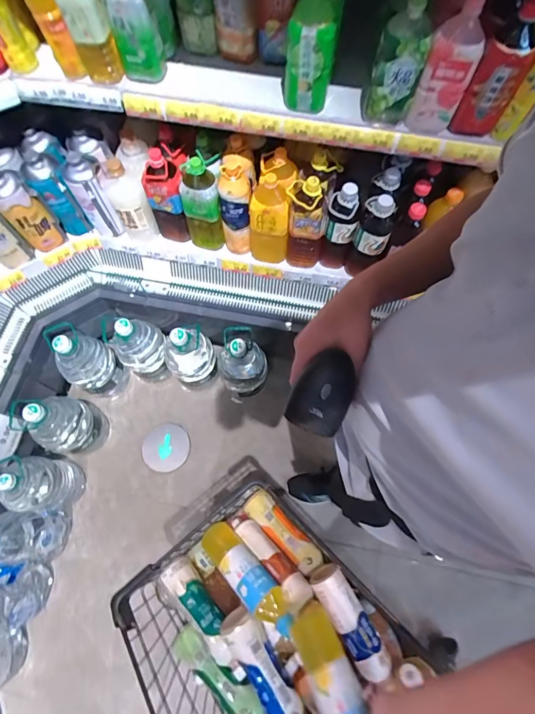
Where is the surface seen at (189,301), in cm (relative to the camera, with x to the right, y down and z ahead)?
(-27.1, -19.1, 127.9)

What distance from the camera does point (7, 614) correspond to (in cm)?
110.5

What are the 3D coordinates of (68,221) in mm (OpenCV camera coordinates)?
(-663, -452, 1227)

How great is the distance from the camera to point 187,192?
3.381 ft

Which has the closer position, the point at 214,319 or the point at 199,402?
the point at 214,319

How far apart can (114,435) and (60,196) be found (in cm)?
86.6

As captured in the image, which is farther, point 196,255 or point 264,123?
point 196,255

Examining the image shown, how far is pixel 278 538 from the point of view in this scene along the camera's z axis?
0.76 meters

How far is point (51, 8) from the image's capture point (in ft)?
2.50

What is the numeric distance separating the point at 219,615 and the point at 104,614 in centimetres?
82.3

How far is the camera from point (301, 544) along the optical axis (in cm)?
75.2

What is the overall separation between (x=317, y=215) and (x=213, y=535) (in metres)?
0.82

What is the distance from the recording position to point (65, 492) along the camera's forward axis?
1.34 m

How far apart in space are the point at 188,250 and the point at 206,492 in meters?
0.89

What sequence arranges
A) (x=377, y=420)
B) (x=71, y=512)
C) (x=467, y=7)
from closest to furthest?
(x=377, y=420)
(x=467, y=7)
(x=71, y=512)

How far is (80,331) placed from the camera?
133.6cm

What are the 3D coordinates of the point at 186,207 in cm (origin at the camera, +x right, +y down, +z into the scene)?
(-23.9, -44.2, 108.6)

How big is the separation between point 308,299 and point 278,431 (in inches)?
21.24

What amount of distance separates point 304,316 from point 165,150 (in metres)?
0.65

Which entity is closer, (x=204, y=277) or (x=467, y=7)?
(x=467, y=7)

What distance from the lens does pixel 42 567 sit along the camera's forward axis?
125.6 cm

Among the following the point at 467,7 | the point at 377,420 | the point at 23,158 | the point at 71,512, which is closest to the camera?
the point at 377,420

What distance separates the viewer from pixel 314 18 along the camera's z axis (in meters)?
0.79
